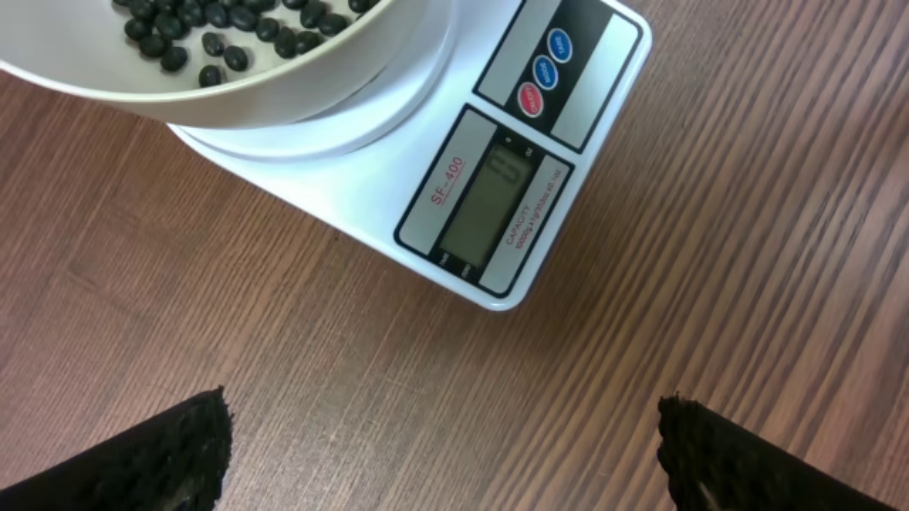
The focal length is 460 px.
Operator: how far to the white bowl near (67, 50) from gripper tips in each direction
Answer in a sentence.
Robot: Go 126 mm left, 67 mm up and 92 mm forward.
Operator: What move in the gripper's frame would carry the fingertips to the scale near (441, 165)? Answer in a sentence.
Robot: The hand-frame displacement from the fingertips to the scale near (441, 165) is 6 mm left, 21 mm up and 123 mm forward.
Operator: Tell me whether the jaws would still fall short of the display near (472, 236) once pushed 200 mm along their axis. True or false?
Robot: False
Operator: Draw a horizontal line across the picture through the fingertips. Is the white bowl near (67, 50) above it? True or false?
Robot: True.
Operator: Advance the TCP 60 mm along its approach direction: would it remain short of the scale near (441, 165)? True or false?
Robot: True
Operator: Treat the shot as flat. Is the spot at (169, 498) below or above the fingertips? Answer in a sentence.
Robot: In the shot, the spot at (169, 498) is below the fingertips.
